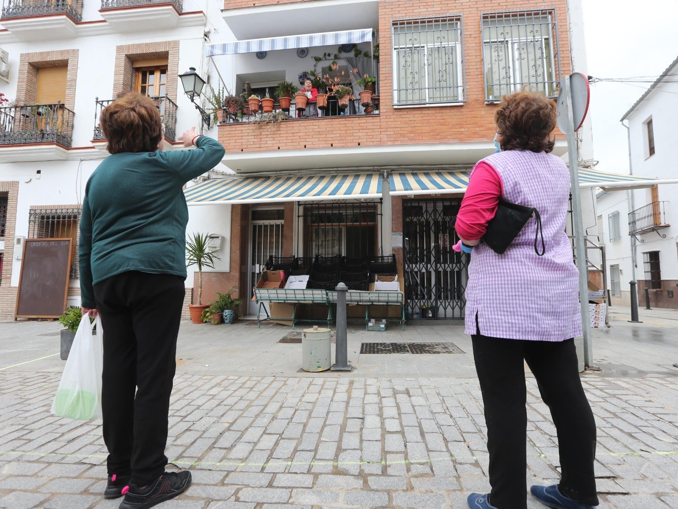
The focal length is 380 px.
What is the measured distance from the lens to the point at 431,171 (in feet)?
27.4

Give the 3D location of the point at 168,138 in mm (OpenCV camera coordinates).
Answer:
(-4267, -2909, 9606)

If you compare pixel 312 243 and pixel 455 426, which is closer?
pixel 455 426

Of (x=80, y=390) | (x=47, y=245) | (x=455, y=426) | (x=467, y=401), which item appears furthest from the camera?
(x=47, y=245)

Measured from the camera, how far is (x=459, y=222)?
5.38 ft

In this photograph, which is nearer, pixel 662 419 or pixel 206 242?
pixel 662 419

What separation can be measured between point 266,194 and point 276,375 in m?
4.07

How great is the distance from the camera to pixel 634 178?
6.94 m

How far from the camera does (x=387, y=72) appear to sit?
26.3ft

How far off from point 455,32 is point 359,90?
246cm

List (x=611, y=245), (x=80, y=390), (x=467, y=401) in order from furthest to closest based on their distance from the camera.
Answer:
(x=611, y=245) > (x=467, y=401) > (x=80, y=390)

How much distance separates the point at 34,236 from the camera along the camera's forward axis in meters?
10.2

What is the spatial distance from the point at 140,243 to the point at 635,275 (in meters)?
23.8

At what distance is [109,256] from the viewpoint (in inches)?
72.3

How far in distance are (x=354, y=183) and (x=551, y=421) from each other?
568cm

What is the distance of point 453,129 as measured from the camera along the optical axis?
25.1 feet

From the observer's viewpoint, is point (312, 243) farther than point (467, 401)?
Yes

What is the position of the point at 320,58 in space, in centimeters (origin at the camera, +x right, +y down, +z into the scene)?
(-46, -495, 960)

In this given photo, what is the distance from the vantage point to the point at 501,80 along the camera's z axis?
789cm

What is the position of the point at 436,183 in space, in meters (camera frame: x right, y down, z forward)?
(1.84, -1.33, 7.10)

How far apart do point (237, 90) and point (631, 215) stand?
65.1 feet

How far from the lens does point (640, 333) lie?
7.17 m

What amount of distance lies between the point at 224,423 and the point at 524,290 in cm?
238
